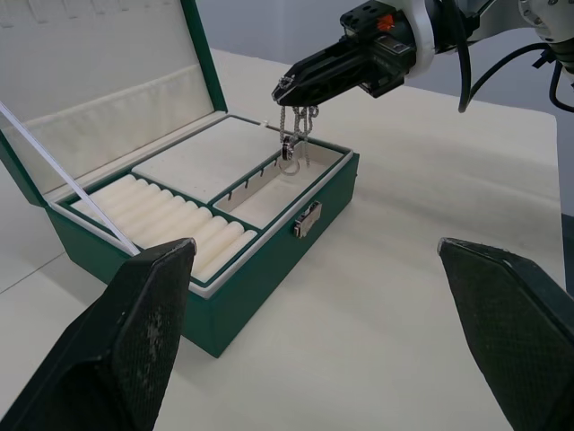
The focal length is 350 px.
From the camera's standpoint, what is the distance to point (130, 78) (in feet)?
1.065

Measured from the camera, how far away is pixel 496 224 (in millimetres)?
359

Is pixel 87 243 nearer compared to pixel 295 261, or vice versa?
pixel 87 243

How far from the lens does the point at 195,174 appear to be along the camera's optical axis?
30.9 cm

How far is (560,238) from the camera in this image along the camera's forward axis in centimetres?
34.3

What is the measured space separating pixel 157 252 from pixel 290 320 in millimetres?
191

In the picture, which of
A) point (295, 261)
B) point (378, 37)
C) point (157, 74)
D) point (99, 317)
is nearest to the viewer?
point (99, 317)

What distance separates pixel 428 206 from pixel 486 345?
321mm

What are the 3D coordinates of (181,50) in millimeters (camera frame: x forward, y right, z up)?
(368, -111, 173)

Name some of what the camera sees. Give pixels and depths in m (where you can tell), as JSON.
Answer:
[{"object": "tray", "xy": [193, 192], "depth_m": 0.293}, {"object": "chain", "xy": [295, 135]}]

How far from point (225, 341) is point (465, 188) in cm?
32.6

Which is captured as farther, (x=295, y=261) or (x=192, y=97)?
(x=192, y=97)

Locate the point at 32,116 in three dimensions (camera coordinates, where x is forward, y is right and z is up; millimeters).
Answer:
(266, -195, 76)

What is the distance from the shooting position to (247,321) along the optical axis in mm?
256

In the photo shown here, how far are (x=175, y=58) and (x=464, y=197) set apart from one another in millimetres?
347

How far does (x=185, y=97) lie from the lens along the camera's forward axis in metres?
0.373

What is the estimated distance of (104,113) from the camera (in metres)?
0.308

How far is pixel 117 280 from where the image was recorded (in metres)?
0.070
